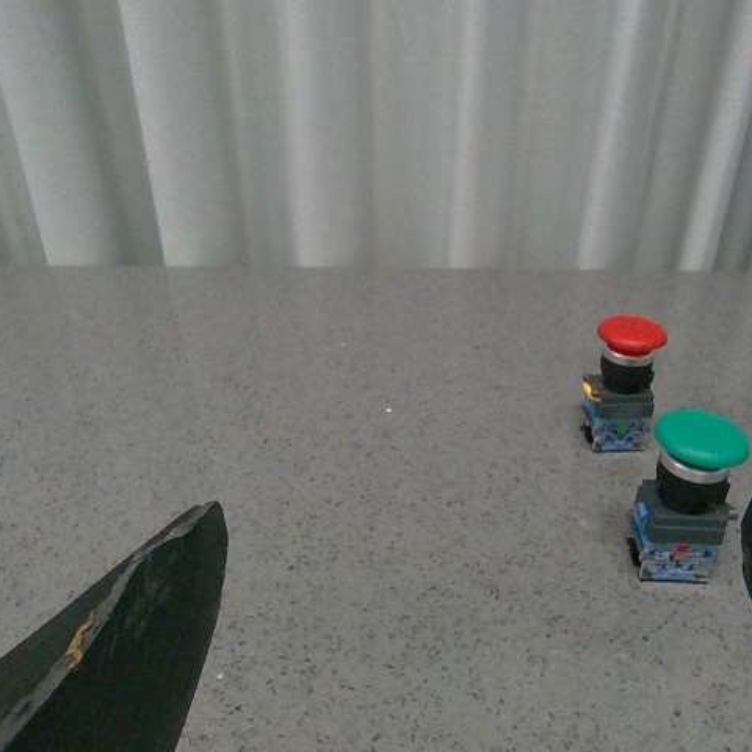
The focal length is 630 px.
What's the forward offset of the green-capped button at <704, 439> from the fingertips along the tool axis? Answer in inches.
5.4 inches
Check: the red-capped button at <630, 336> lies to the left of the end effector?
No
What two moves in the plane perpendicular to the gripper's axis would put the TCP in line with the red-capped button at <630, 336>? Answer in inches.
4.3 inches right and 3.1 inches down
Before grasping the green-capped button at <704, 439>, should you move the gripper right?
Yes
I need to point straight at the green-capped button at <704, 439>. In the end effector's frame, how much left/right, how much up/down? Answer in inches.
4.4 inches right and 3.2 inches down
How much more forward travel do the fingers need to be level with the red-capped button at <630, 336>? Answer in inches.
9.2 inches
